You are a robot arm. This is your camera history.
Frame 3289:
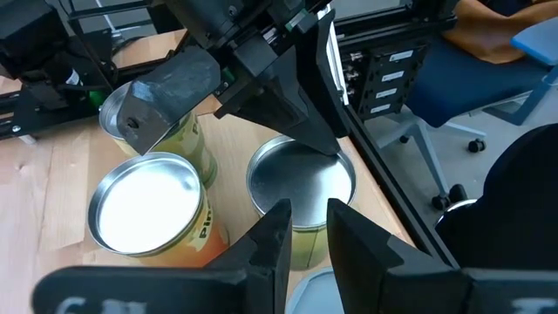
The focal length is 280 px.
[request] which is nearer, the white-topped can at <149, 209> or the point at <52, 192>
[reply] The white-topped can at <149, 209>
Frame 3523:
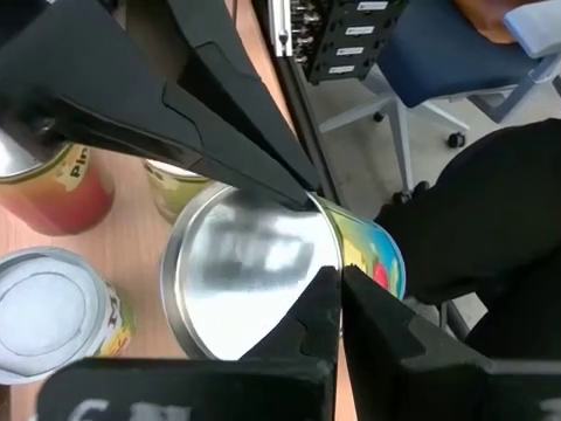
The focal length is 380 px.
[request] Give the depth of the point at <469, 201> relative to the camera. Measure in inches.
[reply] 22.9 inches
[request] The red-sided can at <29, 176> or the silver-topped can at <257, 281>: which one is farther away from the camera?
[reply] The red-sided can
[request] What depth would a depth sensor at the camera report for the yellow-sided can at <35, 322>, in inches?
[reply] 7.6 inches
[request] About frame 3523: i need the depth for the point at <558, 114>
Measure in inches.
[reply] 63.1 inches
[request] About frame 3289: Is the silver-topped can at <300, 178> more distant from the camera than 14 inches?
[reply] No
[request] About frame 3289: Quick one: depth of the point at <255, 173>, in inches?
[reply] 7.0 inches
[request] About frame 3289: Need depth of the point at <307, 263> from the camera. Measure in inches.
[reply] 8.3 inches
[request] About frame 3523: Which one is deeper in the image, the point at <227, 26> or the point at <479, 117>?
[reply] The point at <479, 117>
